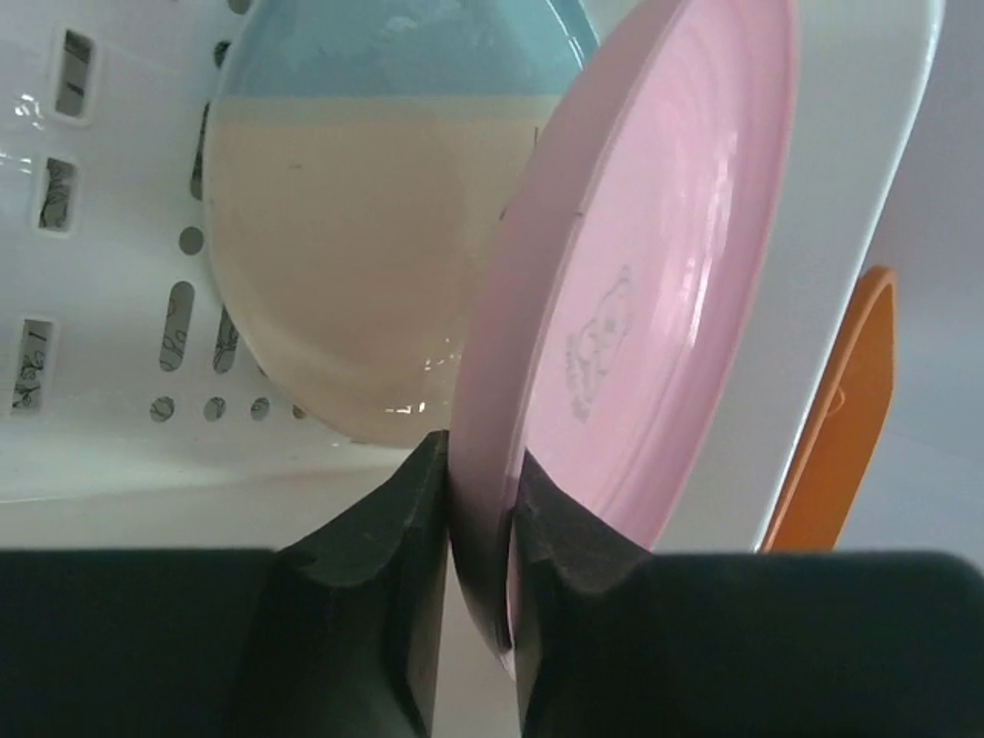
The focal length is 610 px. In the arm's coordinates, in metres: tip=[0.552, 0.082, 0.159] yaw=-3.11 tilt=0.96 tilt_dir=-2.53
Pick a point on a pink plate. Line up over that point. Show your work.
Pink plate: pixel (620, 283)
Spot straight below the gripper: (251, 349)
Gap right in the picture ≈ 0.065 m
Gap up in the picture ≈ 0.029 m
Picture right, in the arm's axes = (cos(yaw), sin(yaw)) = (cos(-3.11), sin(-3.11)) = (-1.000, -0.032)
Picture up, in the arm's axes = (-sin(yaw), cos(yaw)) = (0.032, -1.000)
Move = gap right × picture right + gap up × picture up = 0.065 × (-1.000, -0.032) + 0.029 × (0.032, -1.000) = (-0.064, -0.031) m
Target = tip + move = (0.552, 0.082) + (-0.064, -0.031) = (0.488, 0.051) m
Length of the move = √((-0.064)² + (-0.031)²) = 0.071 m
Lined up already (within 0.02 m)? 0.071 ≥ 0.02, so no
